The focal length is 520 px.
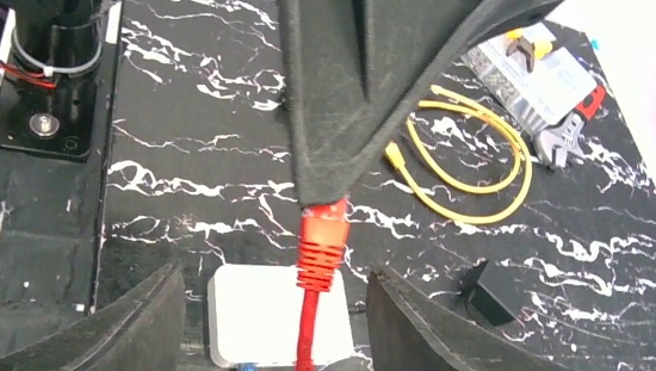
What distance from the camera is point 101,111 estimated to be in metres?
0.41

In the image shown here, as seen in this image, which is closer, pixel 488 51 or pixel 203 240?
pixel 203 240

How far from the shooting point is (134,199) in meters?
0.38

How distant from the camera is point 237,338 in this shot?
345mm

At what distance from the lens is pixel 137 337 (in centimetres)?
9.4

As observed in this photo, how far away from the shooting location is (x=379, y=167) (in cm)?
51.8

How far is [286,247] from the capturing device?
1.394 ft

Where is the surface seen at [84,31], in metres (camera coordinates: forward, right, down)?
(0.365, -0.178, -0.112)

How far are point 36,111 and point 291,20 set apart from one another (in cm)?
30.9

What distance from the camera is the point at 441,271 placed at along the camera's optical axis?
489 mm

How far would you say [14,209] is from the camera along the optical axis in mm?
340

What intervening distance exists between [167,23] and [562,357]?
1.616 ft

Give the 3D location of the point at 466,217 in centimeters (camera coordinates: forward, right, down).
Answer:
(53.3, 13.8, 3.3)

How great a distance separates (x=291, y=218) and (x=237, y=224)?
0.162 ft

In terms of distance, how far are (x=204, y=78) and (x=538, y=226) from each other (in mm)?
388

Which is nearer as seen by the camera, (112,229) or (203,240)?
(112,229)

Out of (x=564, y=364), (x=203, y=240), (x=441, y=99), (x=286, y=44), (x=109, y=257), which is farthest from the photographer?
(x=441, y=99)

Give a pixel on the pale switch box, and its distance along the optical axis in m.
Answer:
(249, 321), 0.354 m
